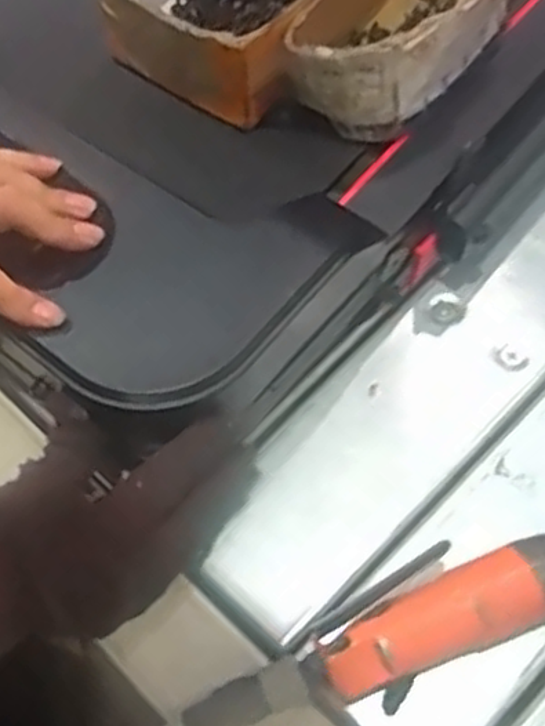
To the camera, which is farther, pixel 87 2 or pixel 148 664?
pixel 87 2

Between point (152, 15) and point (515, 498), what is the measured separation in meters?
0.356

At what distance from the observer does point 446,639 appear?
0.467m

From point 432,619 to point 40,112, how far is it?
0.481 m

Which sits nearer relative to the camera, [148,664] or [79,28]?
[148,664]

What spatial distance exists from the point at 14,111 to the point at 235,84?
244mm

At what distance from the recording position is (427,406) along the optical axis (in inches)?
22.41

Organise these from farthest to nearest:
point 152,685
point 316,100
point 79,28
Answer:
1. point 79,28
2. point 316,100
3. point 152,685

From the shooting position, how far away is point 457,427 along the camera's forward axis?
0.560 meters

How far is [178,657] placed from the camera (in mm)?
491

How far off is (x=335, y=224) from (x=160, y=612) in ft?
0.793

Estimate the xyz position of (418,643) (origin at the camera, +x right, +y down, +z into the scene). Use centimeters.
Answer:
(7.2, 14.2, 46.5)

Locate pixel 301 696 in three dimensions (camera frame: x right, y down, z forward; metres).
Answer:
(0.013, 0.170, 0.460)

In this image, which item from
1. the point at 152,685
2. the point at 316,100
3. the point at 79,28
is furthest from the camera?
the point at 79,28

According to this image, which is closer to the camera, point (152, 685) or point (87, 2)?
point (152, 685)

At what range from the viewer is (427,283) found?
1.986 ft

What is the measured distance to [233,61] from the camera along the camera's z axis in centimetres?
52.1

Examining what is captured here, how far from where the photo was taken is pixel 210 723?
45.0 cm

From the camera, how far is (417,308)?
0.600 meters

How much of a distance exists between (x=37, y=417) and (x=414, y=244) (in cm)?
26.3

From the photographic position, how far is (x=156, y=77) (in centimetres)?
58.5

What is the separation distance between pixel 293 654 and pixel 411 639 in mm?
61

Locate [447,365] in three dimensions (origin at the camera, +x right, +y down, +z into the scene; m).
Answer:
(0.106, 0.001, 0.581)
